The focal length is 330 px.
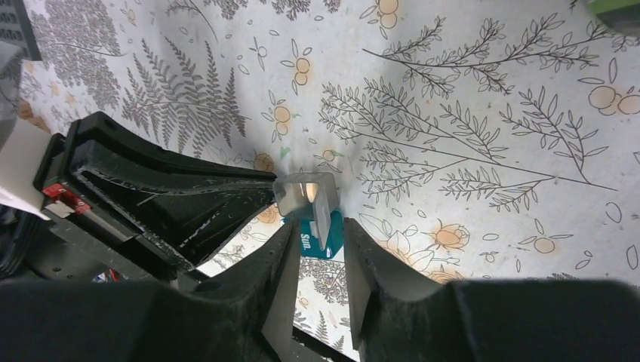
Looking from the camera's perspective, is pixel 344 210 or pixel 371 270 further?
pixel 344 210

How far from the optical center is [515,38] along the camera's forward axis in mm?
144

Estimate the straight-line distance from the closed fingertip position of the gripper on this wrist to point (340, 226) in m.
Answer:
0.076

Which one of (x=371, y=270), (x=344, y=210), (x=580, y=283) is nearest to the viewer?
(x=580, y=283)

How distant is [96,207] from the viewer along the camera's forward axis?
15.9 cm

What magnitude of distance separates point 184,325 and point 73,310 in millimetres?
11

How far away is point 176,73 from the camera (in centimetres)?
25.6

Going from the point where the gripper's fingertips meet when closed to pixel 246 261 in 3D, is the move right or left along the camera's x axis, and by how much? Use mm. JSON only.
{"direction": "left", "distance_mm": 21}

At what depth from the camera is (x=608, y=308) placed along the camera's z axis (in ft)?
0.104

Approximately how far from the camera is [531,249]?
17.5 centimetres

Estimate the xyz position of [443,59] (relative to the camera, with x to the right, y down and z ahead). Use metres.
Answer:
(0.060, -0.062, 0.162)

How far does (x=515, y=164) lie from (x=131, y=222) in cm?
20.3

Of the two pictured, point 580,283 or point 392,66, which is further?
point 392,66

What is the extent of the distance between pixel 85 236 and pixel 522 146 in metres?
0.221

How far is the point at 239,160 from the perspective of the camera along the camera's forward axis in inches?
10.14

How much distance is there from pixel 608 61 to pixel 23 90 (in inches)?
21.85

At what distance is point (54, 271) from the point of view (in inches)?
6.98

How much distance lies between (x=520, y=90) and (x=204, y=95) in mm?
210

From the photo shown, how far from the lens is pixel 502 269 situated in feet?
0.613

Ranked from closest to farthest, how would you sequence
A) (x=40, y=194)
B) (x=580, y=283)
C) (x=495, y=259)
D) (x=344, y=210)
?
(x=580, y=283)
(x=40, y=194)
(x=495, y=259)
(x=344, y=210)

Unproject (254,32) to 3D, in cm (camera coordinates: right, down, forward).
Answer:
(-4.4, -9.8, 20.9)

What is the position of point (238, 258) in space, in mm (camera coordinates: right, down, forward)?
(-81, 70, 309)

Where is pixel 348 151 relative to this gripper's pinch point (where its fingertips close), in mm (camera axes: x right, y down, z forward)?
(17, -39, 58)

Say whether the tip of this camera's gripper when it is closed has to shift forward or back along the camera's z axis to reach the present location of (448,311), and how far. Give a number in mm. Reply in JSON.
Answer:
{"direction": "back", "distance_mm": 116}

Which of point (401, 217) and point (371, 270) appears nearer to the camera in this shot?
point (371, 270)

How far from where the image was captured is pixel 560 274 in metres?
0.172

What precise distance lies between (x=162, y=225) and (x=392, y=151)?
5.73 inches
